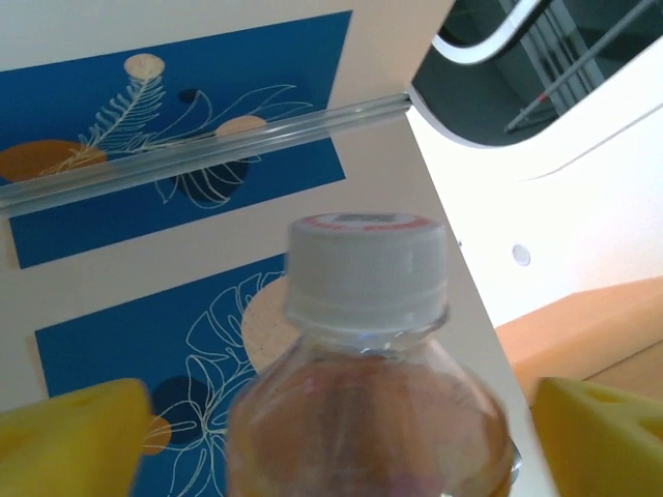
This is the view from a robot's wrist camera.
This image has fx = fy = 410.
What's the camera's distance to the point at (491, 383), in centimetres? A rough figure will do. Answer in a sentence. The depth of the point at (491, 383) is 81cm.
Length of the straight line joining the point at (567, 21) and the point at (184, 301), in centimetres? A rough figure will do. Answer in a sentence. The straight-line distance between the point at (567, 21) and the point at (184, 301) is 219cm.
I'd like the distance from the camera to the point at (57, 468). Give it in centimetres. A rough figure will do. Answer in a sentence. From the viewpoint of this photo, the point at (57, 468) is 7cm away.
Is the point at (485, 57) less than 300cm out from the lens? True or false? true
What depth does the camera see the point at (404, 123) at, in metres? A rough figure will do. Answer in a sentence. The estimated depth of the point at (404, 123) from the camera is 0.91m.
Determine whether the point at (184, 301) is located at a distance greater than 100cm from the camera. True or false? false
